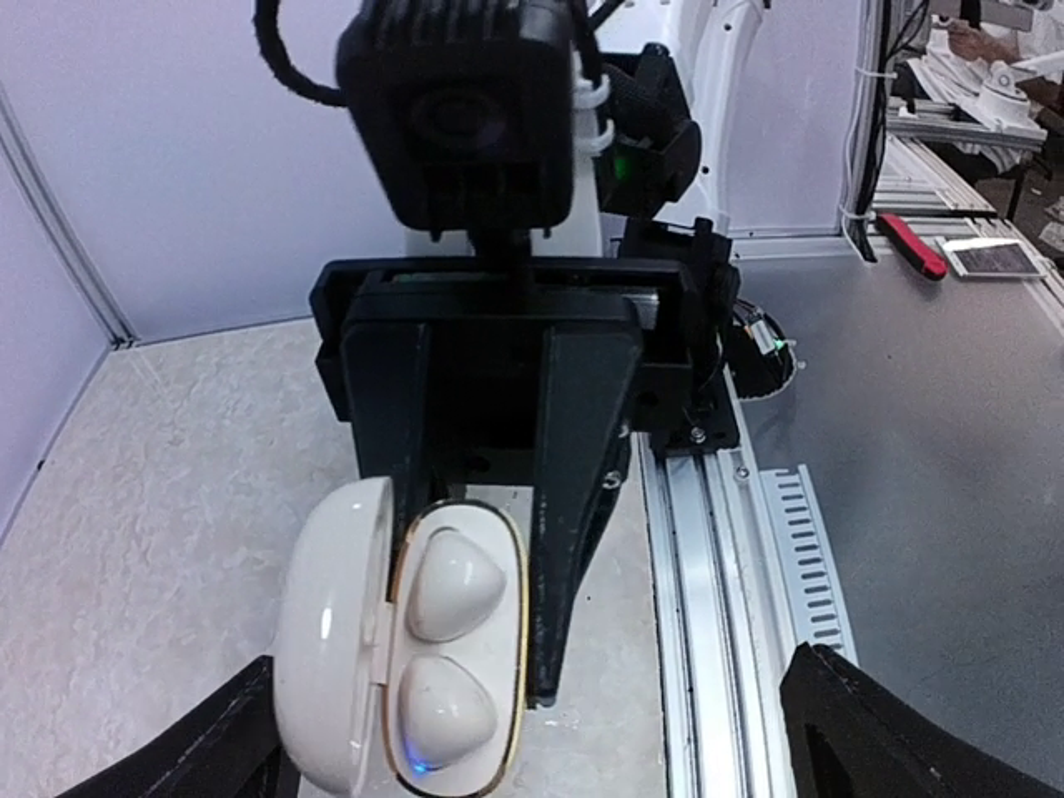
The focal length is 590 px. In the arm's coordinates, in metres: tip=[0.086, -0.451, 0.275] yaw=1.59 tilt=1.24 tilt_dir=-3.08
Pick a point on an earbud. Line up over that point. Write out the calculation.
Earbud: at (459, 582)
Where the gripper would land: (541, 690)
Gap right in the picture: about -0.010 m
Gap up in the picture: about 0.012 m
Picture right, in the arm's axes = (cos(yaw), sin(yaw)) = (cos(1.59), sin(1.59)) = (-0.019, 1.000)
Picture up, in the arm's axes = (-sin(yaw), cos(yaw)) = (-1.000, -0.019)
Move = gap right * picture right + gap up * picture up = -0.010 * (-0.019, 1.000) + 0.012 * (-1.000, -0.019) = (-0.012, -0.010) m
Target = tip + move = (0.086, -0.451) + (-0.012, -0.010) = (0.074, -0.461) m
Length of the move = sqrt((-0.012)^2 + (-0.010)^2) = 0.016 m
Lined up before moving (within 0.02 m)? 0.016 < 0.02, so yes
